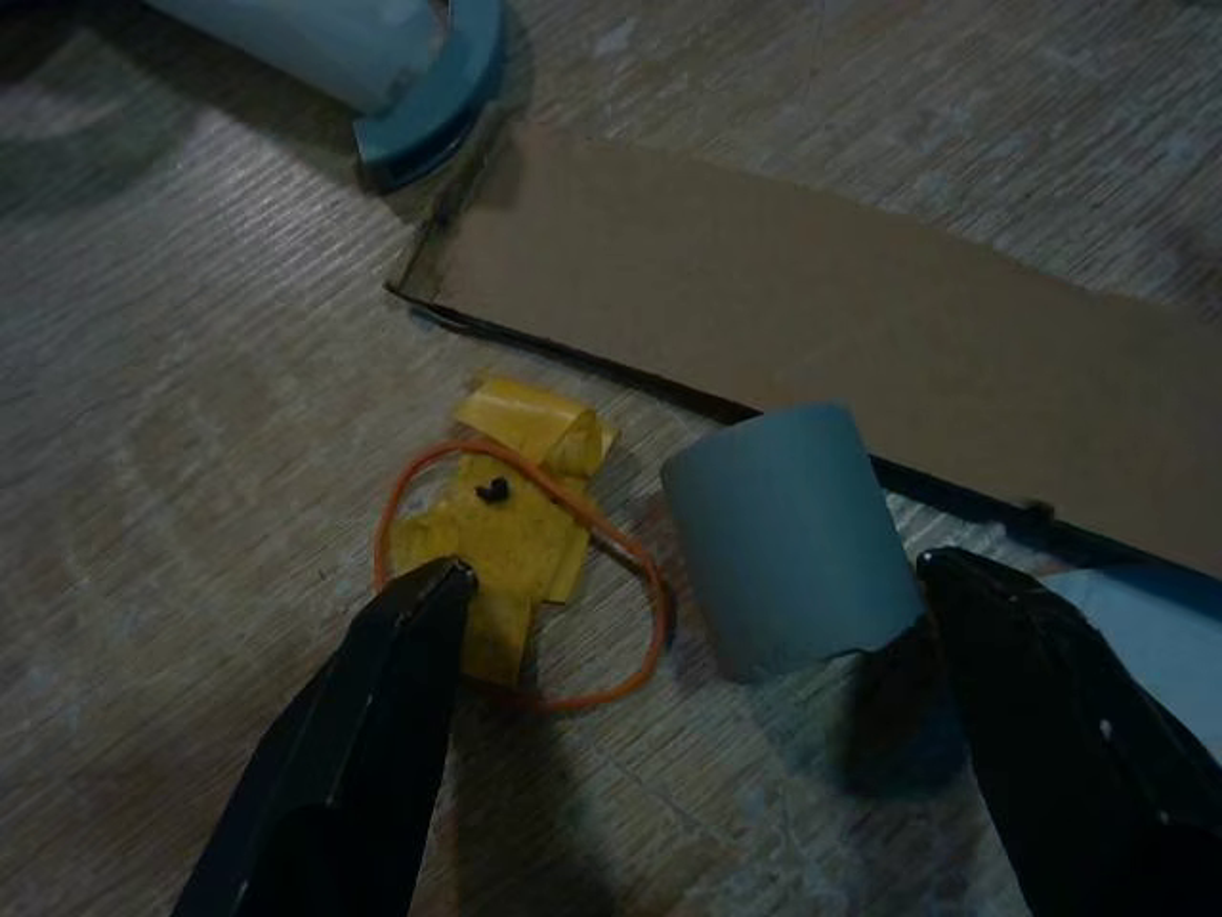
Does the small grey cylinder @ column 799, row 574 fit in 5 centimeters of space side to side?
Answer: yes
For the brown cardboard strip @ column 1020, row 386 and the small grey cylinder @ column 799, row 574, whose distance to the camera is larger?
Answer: Of the brown cardboard strip @ column 1020, row 386 and the small grey cylinder @ column 799, row 574, the one sitting further away is the brown cardboard strip.
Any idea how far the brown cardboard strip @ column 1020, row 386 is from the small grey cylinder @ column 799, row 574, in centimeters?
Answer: Straight-line distance, the brown cardboard strip @ column 1020, row 386 to the small grey cylinder @ column 799, row 574: 5.5 centimeters.
